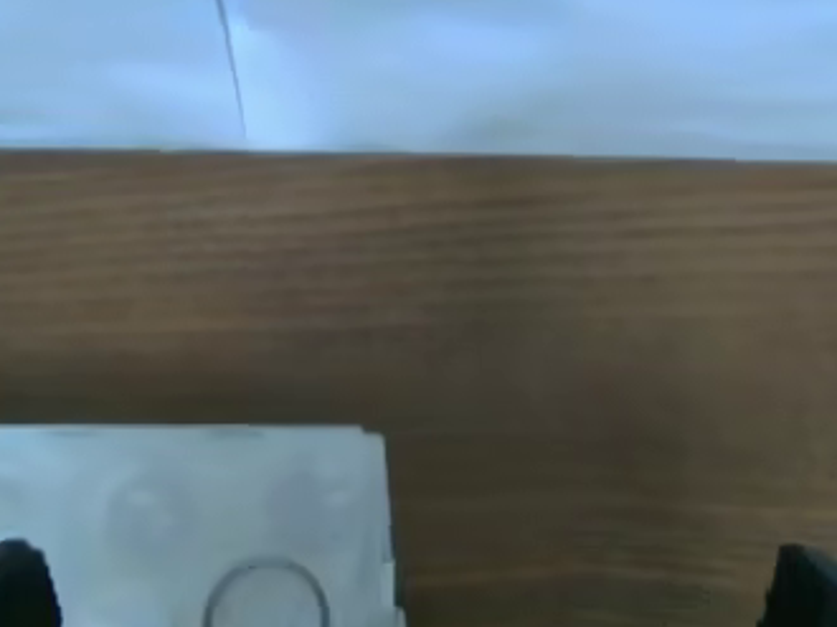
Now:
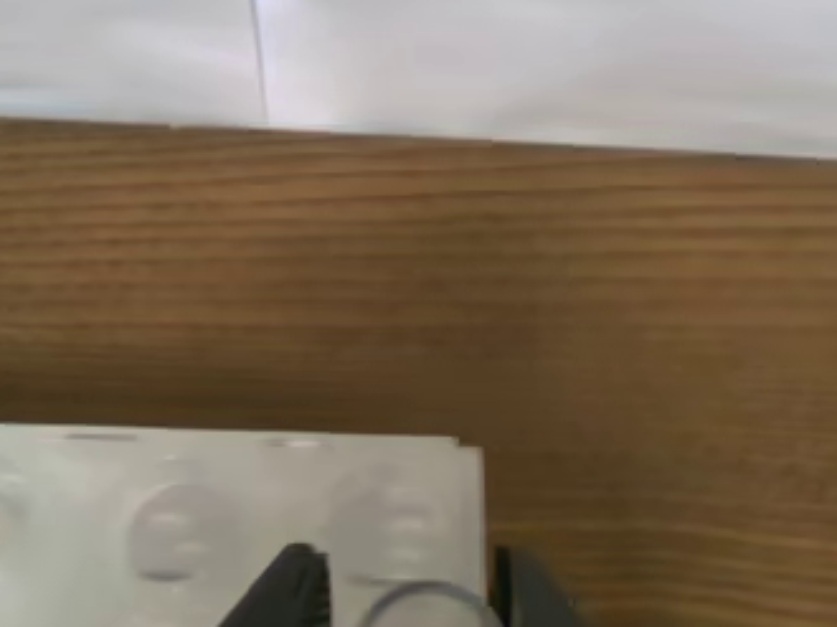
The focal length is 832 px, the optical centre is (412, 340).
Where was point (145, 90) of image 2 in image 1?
[136, 120]
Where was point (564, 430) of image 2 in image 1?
[517, 415]
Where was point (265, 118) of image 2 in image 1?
[245, 141]
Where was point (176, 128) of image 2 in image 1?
[165, 153]
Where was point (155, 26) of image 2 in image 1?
[143, 65]
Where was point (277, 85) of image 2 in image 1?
[254, 113]
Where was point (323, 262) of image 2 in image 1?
[301, 272]
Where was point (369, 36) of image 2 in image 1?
[334, 68]
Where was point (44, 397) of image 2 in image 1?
[57, 401]
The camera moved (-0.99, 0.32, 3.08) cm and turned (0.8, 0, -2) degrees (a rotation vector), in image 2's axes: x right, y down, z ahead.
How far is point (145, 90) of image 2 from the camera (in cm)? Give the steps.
In image 1: (136, 120)
Lens distortion: small
Without the rotation = (136, 120) rotated by (-0.8, 0, 2) degrees = (145, 123)
Parallax in y = 123 - 90 = 33 px
Pixels from centre = 123 - 340 = -217 px
Depth = (focal length × move down - pixels from centre × move ahead) / parallax = (832 × 0.32 - (-217) × 3.08) / 33 = (266.24 - (-668.36)) / 33 = 934.6 / 33 = 28.3 cm
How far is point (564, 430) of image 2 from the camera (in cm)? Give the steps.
In image 1: (517, 415)
Lens distortion: small
Without the rotation = (517, 415) rotated by (-0.8, 0, 2) degrees = (514, 430)
Parallax in x = 514 - 564 = -50 px
Pixels from centre = 514 - 412 = 102 px
Depth = (focal length × move right - pixels from centre × move ahead) / parallax = (832 × (-0.99) - 102 × 3.08) / (-50) = (-823.68 - 314.16) / (-50) = -1137.84 / (-50) = 22.8 cm
